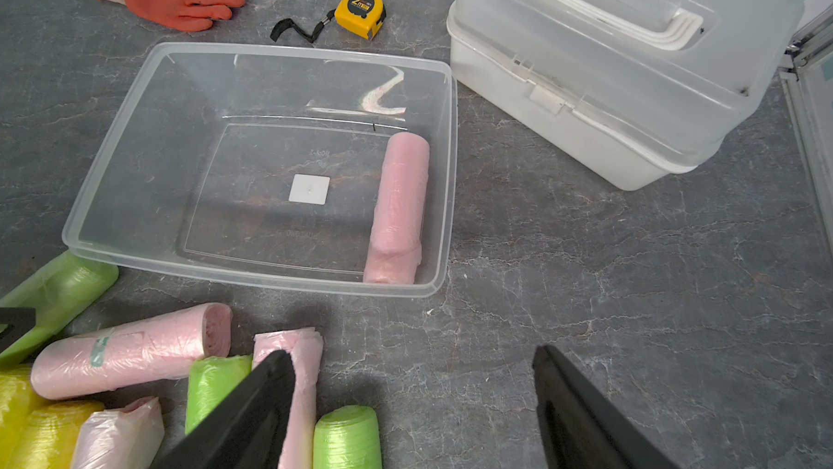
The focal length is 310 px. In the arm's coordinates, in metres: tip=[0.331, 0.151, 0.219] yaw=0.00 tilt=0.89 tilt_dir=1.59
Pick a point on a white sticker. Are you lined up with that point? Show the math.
White sticker: pixel (311, 186)
Going straight down, the gripper lands at: (415, 356)
Error right in the picture ≈ -0.117 m
Error up in the picture ≈ 0.158 m
Picture right, in the arm's axes = (cos(yaw), sin(yaw)) = (cos(0.00), sin(0.00)) = (1.000, 0.000)
Picture up, in the arm's axes = (-sin(yaw), cos(yaw)) = (0.000, 1.000)
Move = error right * picture right + error up * picture up = -0.117 * (1.000, 0.000) + 0.158 * (0.000, 1.000) = (-0.117, 0.158) m
New position = tip + move = (0.331, 0.151) + (-0.117, 0.158) = (0.214, 0.309) m
Length of the move = sqrt((-0.117)^2 + 0.158^2) = 0.197 m
Lined up (within 0.02 m)? 0.197 >= 0.02, so no
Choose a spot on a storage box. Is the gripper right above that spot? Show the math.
Storage box: pixel (624, 42)
Going straight down, the gripper lands at: (415, 356)
Error right in the picture ≈ 0.165 m
Error up in the picture ≈ 0.212 m
Picture right, in the arm's axes = (cos(yaw), sin(yaw)) = (cos(0.00), sin(0.00)) = (1.000, 0.000)
Picture up, in the arm's axes = (-sin(yaw), cos(yaw)) = (0.000, 1.000)
Move = error right * picture right + error up * picture up = 0.165 * (1.000, 0.000) + 0.212 * (0.000, 1.000) = (0.165, 0.212) m
New position = tip + move = (0.331, 0.151) + (0.165, 0.212) = (0.496, 0.363) m
Length of the move = sqrt(0.165^2 + 0.212^2) = 0.269 m
Lined up (within 0.02 m)? 0.269 >= 0.02, so no
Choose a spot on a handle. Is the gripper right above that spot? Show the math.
Handle: pixel (670, 40)
Going straight down, the gripper lands at: (415, 356)
Error right in the picture ≈ 0.201 m
Error up in the picture ≈ 0.214 m
Picture right, in the arm's axes = (cos(yaw), sin(yaw)) = (cos(0.00), sin(0.00)) = (1.000, 0.000)
Picture up, in the arm's axes = (-sin(yaw), cos(yaw)) = (0.000, 1.000)
Move = error right * picture right + error up * picture up = 0.201 * (1.000, 0.000) + 0.214 * (0.000, 1.000) = (0.201, 0.214) m
New position = tip + move = (0.331, 0.151) + (0.201, 0.214) = (0.532, 0.365) m
Length of the move = sqrt(0.201^2 + 0.214^2) = 0.294 m
Lined up (within 0.02 m)? 0.294 >= 0.02, so no
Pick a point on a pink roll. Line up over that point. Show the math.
Pink roll: pixel (151, 349)
Going straight down, the gripper lands at: (415, 356)
Error right in the picture ≈ -0.215 m
Error up in the picture ≈ 0.003 m
Picture right, in the arm's axes = (cos(yaw), sin(yaw)) = (cos(0.00), sin(0.00)) = (1.000, 0.000)
Picture up, in the arm's axes = (-sin(yaw), cos(yaw)) = (0.000, 1.000)
Move = error right * picture right + error up * picture up = -0.215 * (1.000, 0.000) + 0.003 * (0.000, 1.000) = (-0.215, 0.003) m
New position = tip + move = (0.331, 0.151) + (-0.215, 0.003) = (0.116, 0.154) m
Length of the move = sqrt((-0.215)^2 + 0.003^2) = 0.215 m
Already lined up (within 0.02 m)? 0.215 >= 0.02, so no
